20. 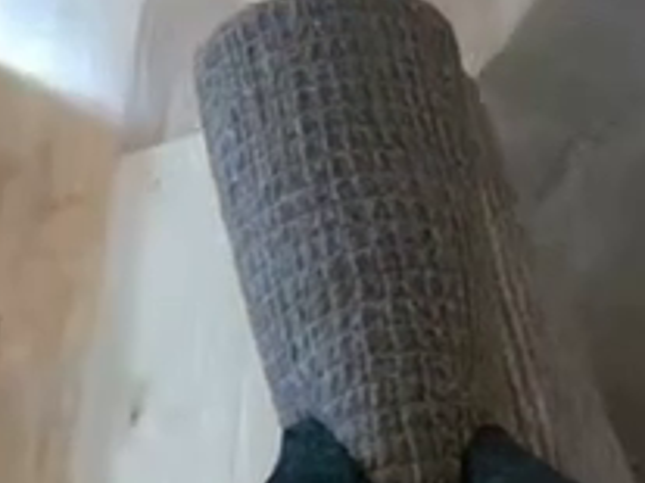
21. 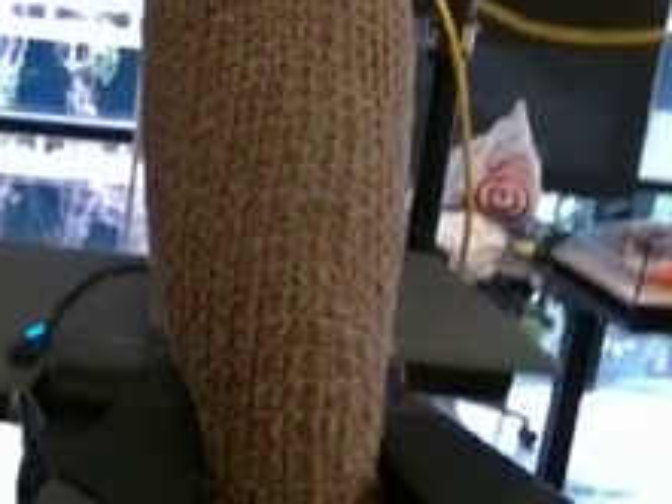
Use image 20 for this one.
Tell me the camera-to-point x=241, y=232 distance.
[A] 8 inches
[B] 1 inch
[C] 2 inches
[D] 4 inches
[D]
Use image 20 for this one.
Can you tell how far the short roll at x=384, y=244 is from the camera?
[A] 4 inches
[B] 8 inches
[A]
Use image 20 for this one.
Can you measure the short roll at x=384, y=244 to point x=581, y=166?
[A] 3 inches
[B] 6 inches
[B]
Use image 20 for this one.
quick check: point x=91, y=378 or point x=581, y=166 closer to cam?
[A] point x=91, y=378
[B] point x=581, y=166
[B]
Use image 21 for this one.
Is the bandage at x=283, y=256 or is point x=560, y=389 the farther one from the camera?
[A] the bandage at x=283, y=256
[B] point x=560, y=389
[B]
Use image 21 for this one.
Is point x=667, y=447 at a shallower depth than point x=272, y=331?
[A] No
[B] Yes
[A]
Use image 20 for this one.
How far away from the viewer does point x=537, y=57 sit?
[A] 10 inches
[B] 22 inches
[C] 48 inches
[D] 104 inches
[A]
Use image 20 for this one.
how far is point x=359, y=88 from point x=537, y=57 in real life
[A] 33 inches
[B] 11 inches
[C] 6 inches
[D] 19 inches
[C]
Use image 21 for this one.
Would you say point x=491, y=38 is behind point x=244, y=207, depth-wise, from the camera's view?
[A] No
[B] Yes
[B]
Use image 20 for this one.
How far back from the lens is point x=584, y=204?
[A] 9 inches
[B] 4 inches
[A]
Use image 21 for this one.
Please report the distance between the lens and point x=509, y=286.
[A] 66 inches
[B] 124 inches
[B]
